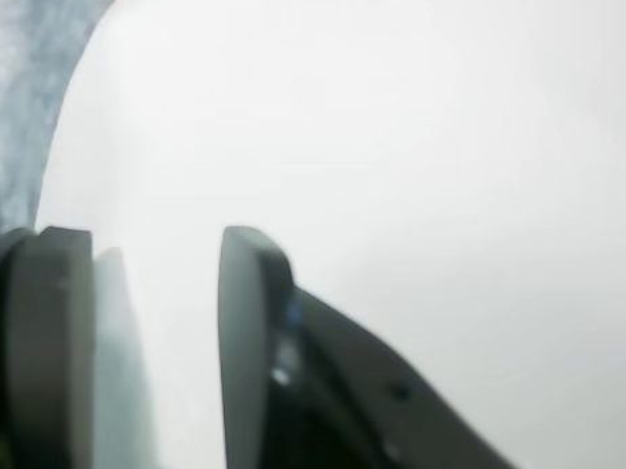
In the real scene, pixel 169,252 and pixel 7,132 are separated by 4.7 cm, point to point.
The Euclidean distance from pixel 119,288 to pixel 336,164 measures 6.1 cm.
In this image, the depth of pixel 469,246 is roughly 21.1 cm.
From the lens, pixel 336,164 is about 19.0 cm away.
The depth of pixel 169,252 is 17.7 cm.
